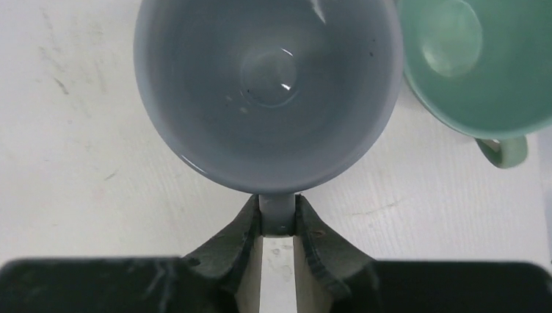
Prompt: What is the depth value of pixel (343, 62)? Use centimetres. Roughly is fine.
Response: Around 12 centimetres.

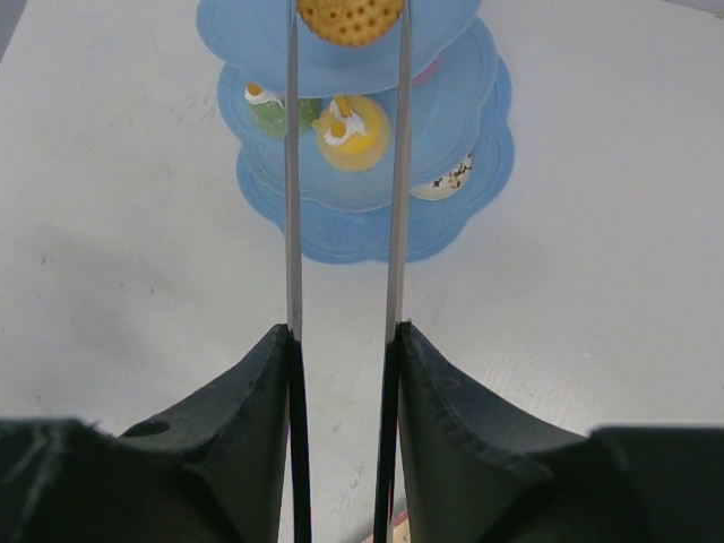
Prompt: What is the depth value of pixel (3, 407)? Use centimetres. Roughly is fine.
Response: Around 49 centimetres.

